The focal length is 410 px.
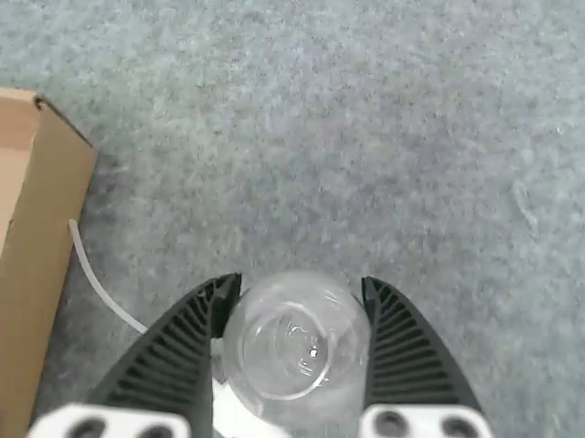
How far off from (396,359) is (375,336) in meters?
0.010

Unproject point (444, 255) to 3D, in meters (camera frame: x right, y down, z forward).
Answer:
(0.076, 0.019, 0.219)

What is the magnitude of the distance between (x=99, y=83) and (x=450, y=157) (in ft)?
0.677

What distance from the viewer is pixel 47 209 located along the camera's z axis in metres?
0.179

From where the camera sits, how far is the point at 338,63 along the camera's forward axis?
253mm

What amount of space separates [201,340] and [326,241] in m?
0.121

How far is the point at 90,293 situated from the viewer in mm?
202

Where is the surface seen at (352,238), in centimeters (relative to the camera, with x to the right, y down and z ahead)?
(2.7, 1.0, 21.8)

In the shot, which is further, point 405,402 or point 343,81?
point 343,81

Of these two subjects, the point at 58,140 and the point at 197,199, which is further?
the point at 197,199

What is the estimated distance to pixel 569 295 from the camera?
21.6 centimetres

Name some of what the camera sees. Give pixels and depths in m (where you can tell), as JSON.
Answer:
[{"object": "cardboard box", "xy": [37, 210], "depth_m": 0.172}, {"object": "thin white tube", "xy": [96, 284], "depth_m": 0.203}, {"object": "grey counter", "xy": [411, 109], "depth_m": 0.246}, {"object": "clear bottle", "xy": [291, 342]}]

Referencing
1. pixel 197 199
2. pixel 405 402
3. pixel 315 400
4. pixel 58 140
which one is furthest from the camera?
pixel 197 199

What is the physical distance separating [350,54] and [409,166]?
0.082 meters

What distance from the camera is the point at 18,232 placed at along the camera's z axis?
0.161 m

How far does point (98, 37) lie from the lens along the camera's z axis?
248mm

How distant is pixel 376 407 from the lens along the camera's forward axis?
0.258 ft

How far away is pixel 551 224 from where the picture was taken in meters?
0.228
